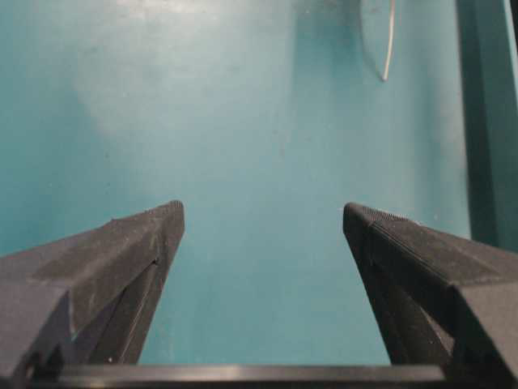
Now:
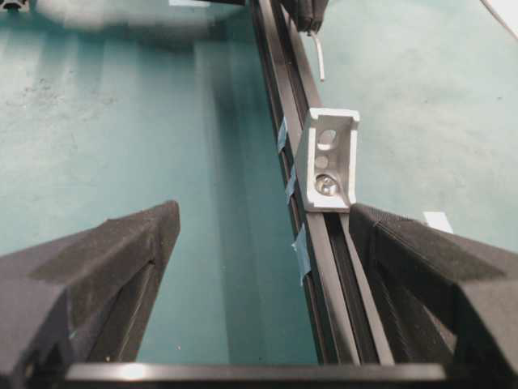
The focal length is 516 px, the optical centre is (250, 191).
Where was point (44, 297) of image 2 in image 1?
on the gripper
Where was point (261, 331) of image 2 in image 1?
[494, 216]
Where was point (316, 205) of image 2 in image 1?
out of view
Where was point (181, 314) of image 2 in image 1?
[436, 195]
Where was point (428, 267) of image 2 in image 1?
on the gripper
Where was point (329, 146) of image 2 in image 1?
out of view
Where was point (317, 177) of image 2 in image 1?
out of view
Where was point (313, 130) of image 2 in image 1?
out of view
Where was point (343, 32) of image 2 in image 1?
out of view
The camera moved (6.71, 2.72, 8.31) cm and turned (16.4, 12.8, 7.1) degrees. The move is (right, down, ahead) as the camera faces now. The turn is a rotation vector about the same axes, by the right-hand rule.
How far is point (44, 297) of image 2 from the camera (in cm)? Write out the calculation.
Same point in image 1: it moves with the camera, so can't triangulate
Depth ≈ 8.9 cm
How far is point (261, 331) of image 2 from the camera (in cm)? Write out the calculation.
Same point in image 1: (494, 216)
Lens distortion: small
Corrected for the turn = (494, 216) rotated by (-16.4, -12.8, -7.1) degrees = (382, 339)
Parallax in x = 382 - 261 = 121 px
Pixels from centre = 382 - 250 = 132 px
Depth = (focal length * move right - pixels from centre * move ahead) / parallax = (516 * 6.71 - 132 * 8.31) / 121 = (3462.36 - 1096.92) / 121 = 2365.44 / 121 = 19.5 cm
